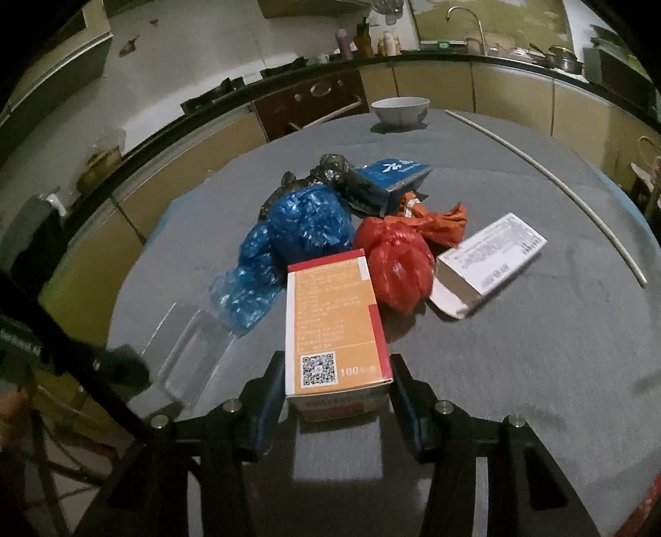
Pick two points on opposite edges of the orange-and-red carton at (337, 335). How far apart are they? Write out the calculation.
Actual size ≈ 4.3 cm
Opposite edges: (285, 345), (382, 327)
Apparent size = sqrt((382 - 285)^2 + (345 - 327)^2) = 99 px
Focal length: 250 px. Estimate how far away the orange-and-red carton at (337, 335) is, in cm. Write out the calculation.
Depth = focal length * actual size / apparent size = 250 * 4.3 / 99 = 10.9 cm
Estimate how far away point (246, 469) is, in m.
0.126
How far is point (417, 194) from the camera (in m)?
0.253
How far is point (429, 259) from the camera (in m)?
0.151
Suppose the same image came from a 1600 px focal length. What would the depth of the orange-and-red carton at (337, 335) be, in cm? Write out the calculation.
Depth = focal length * actual size / apparent size = 1600 * 4.3 / 99 = 69.5 cm
